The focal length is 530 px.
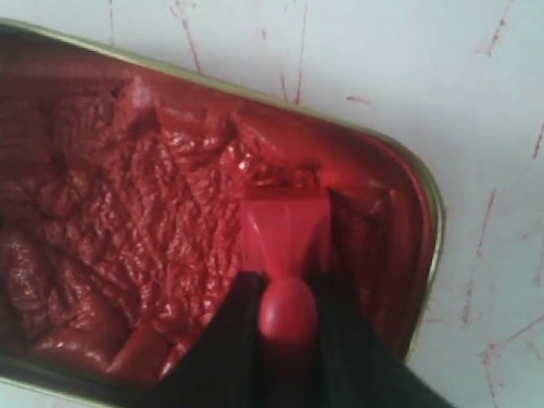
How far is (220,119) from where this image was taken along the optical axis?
0.408ft

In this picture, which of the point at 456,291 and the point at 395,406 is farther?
the point at 456,291

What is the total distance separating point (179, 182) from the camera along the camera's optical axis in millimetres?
130

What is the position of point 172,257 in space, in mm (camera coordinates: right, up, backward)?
(-25, -13, -133)

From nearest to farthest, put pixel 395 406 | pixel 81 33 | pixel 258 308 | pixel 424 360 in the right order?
pixel 395 406, pixel 258 308, pixel 81 33, pixel 424 360

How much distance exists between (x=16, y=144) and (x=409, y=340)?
0.105 meters

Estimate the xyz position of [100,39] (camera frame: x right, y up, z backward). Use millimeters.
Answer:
(-41, 39, -129)

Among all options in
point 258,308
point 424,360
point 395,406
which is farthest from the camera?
point 424,360

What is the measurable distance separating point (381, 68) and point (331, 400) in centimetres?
8.6

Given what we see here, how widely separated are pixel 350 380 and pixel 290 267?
3.5 cm

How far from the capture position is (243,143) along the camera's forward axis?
0.414 ft

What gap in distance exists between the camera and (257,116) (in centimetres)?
12.3

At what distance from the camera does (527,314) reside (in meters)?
0.148

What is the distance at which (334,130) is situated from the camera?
0.409 feet

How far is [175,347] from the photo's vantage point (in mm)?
132

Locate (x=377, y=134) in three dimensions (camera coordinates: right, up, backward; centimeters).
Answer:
(2.6, 1.7, -13.0)

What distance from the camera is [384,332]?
130 millimetres

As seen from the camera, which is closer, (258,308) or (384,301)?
(258,308)

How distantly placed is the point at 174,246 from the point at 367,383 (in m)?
0.069

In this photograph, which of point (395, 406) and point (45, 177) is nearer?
point (395, 406)

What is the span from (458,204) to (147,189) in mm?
81

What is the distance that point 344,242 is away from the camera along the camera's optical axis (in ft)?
0.425
